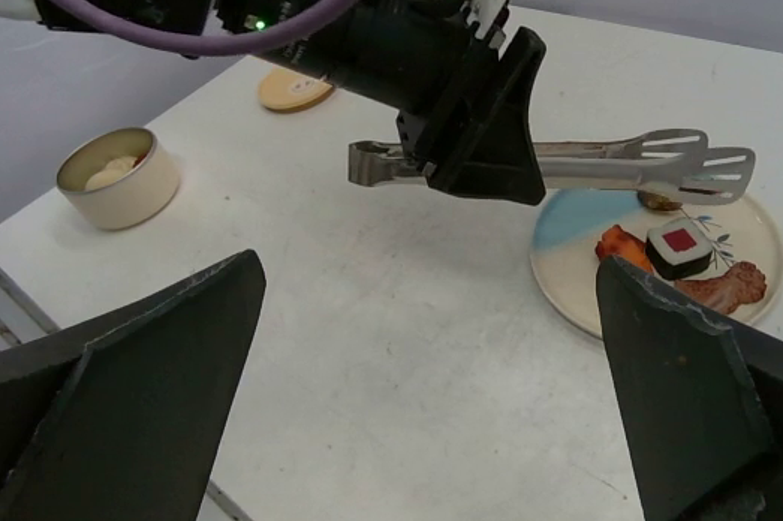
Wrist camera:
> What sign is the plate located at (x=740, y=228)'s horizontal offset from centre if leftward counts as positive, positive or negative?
negative
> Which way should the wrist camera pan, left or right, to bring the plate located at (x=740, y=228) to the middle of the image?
right
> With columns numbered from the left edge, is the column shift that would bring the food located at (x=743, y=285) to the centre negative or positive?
negative
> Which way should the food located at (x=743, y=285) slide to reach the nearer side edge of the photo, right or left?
right
